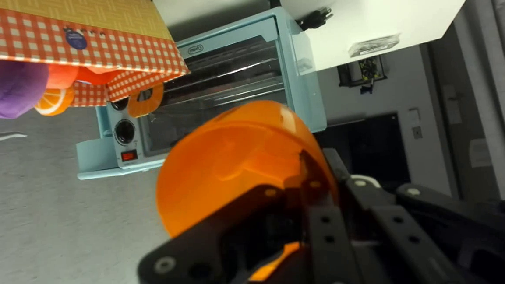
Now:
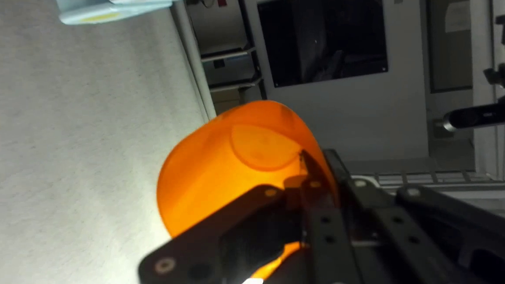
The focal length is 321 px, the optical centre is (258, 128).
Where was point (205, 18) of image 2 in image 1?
hidden
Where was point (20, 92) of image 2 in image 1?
[41, 220]
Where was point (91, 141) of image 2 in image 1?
[97, 272]
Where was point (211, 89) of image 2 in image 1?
hidden
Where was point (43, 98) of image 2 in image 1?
[61, 226]
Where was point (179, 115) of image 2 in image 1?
hidden
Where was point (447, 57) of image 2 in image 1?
[478, 192]
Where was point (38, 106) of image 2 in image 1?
[53, 235]
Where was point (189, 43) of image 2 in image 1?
hidden
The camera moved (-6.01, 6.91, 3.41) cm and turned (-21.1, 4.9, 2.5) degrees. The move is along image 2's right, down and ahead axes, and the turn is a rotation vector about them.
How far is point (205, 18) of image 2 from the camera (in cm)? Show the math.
Match in image 1: hidden, so can't triangulate
Depth by eye ~ 401.9 cm
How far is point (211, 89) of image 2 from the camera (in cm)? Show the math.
Match in image 1: hidden, so can't triangulate
Depth by eye ~ 420.9 cm
